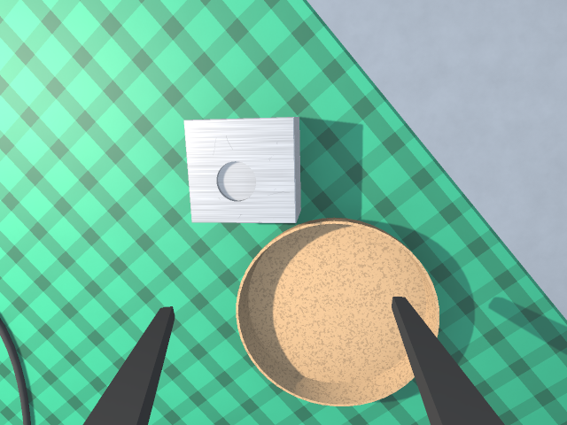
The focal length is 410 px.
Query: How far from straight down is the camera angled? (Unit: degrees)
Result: roughly 15 degrees
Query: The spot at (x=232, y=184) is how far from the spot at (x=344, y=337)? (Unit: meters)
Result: roughly 0.136 m
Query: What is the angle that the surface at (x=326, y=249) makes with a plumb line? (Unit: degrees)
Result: roughly 90 degrees
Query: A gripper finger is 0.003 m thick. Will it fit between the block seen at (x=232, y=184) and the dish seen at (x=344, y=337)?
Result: yep
